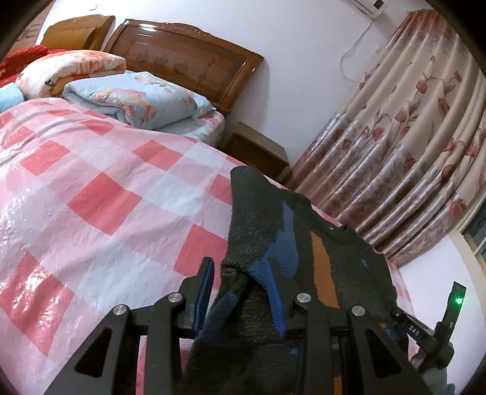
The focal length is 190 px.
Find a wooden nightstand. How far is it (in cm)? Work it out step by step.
Pixel: (258, 149)
Edges: (230, 135), (288, 168)
Span in the image = sqrt((288 - 230)^2 + (168 - 135)^2) = 67 px
Actual span ≈ 49.2 cm
Distance = focal length * actual span / span in the image = 190 * 49.2 / 67 = 139.5 cm
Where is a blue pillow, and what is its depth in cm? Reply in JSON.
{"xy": [137, 100], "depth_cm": 50.3}
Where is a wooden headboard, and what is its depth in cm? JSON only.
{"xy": [182, 58], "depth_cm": 108.9}
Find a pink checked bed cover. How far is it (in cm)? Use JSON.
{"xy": [91, 197], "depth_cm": 13.3}
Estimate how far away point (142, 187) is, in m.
0.18
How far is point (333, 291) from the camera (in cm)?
18.2
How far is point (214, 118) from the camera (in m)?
1.18
